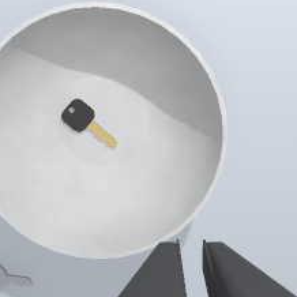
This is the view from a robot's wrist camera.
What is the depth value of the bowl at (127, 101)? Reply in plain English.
The bowl at (127, 101) sits about 425 millimeters away.
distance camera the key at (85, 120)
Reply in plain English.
The key at (85, 120) sits about 425 millimeters away.
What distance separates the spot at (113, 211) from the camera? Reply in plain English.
Somewhere near 422 millimeters.
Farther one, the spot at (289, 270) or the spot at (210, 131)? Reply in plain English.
I'd go with the spot at (289, 270).
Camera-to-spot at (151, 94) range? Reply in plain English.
Approximately 422 millimeters.
